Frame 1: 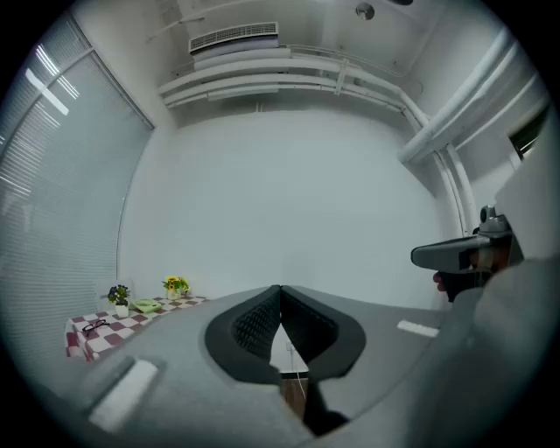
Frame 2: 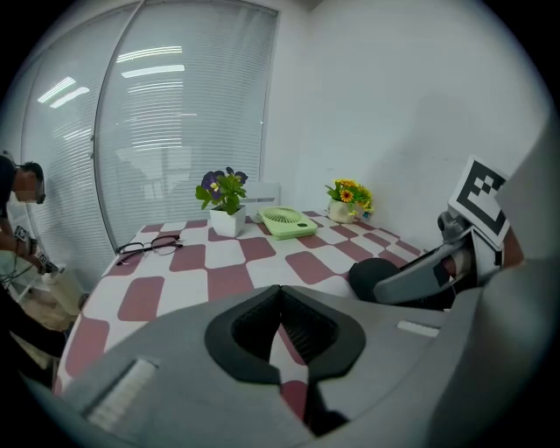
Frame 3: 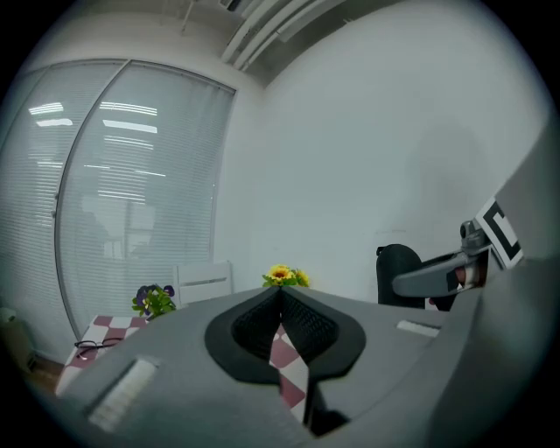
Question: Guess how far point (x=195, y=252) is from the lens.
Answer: 741 millimetres.

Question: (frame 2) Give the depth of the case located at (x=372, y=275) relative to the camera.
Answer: 156 millimetres.

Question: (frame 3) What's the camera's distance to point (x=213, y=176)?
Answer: 837 millimetres.

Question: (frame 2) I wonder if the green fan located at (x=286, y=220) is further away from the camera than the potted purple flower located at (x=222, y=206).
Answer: Yes.

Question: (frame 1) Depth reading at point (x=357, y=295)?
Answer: 841 millimetres.

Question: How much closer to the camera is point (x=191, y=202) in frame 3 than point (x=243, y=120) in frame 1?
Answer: 505 millimetres.

